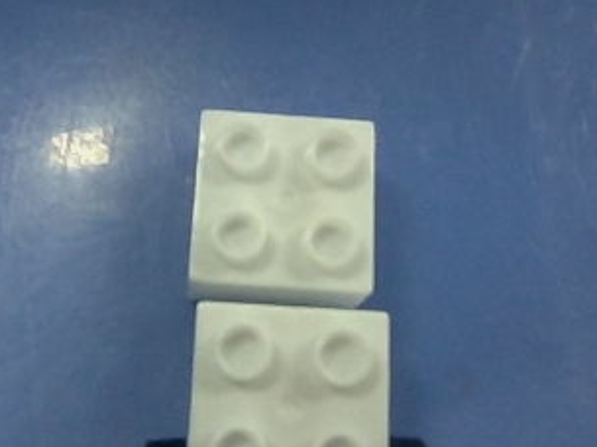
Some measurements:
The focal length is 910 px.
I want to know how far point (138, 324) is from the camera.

Looking through the camera, point (138, 324) is about 17.2 cm away.

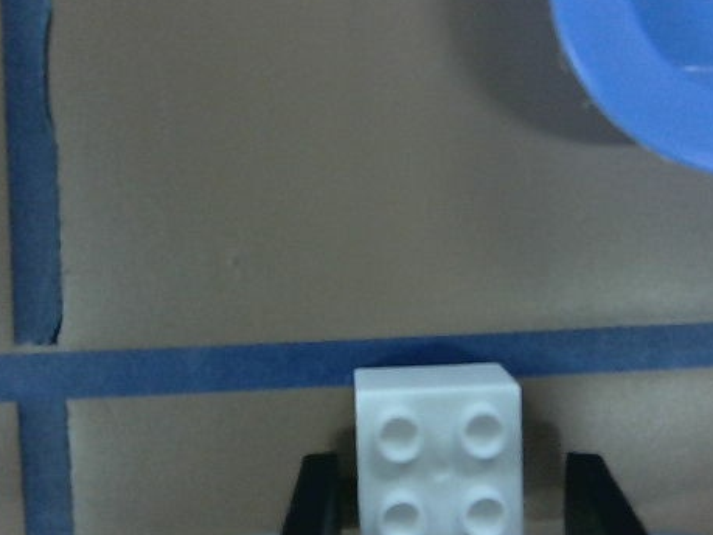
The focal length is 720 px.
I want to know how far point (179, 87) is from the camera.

Looking through the camera, point (179, 87) is about 15.9 cm away.

